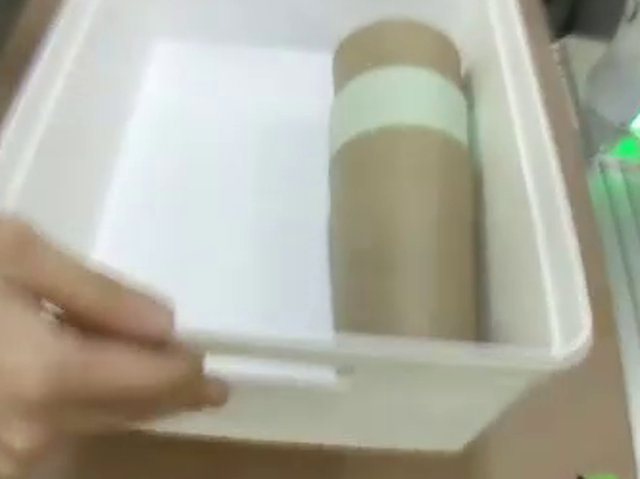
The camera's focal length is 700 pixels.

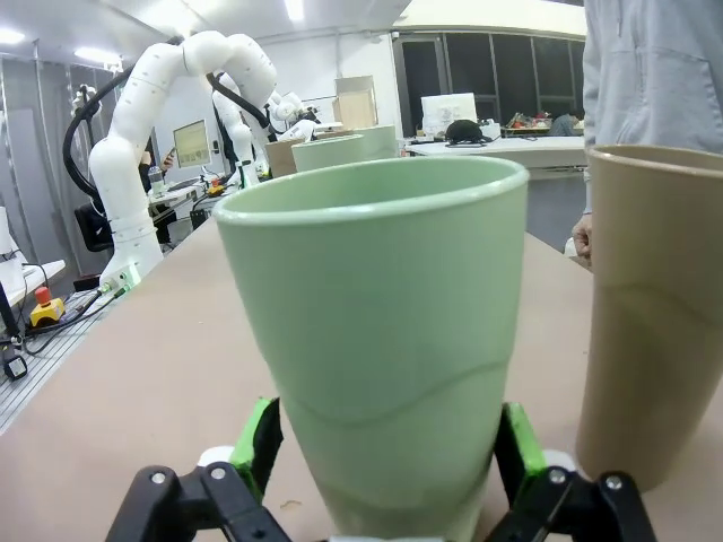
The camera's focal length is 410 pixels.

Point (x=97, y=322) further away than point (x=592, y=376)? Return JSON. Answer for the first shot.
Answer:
{"value": false}
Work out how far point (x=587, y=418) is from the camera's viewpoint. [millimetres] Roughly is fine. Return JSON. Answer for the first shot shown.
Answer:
{"value_mm": 478}
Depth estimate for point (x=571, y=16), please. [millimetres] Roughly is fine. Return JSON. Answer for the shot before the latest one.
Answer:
{"value_mm": 2115}
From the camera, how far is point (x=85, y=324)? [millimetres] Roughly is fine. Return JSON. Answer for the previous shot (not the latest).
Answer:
{"value_mm": 225}
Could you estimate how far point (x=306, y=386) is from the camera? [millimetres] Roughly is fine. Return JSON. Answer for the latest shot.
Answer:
{"value_mm": 87}
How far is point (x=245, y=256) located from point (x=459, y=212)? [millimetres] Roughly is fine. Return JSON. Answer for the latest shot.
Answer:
{"value_mm": 42}
